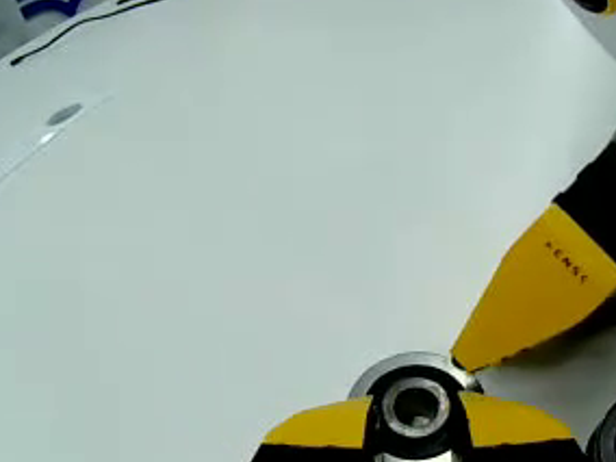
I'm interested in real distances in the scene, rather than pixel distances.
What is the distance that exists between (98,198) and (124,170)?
1.18 inches

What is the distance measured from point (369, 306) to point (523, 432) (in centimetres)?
9.7

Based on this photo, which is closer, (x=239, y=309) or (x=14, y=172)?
(x=239, y=309)

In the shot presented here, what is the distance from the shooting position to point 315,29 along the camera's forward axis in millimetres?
440

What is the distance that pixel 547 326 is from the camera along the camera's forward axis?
0.11m

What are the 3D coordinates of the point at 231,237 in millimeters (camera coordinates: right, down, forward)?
(-38, 4, 226)

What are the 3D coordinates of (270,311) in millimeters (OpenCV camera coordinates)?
(-16, 33, 188)

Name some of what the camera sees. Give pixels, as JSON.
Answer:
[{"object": "metal wheel", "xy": [415, 419]}]

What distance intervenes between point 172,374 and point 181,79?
30.9 cm

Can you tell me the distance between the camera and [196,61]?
16.95 inches

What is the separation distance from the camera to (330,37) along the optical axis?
414 millimetres

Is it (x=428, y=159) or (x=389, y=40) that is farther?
(x=389, y=40)

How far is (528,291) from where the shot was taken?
0.365ft

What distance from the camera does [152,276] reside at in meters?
0.22

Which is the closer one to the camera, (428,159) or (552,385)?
(552,385)

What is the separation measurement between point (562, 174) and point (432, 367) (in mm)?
141

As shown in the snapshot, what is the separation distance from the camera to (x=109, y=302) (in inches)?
8.18

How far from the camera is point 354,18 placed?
45.2 cm
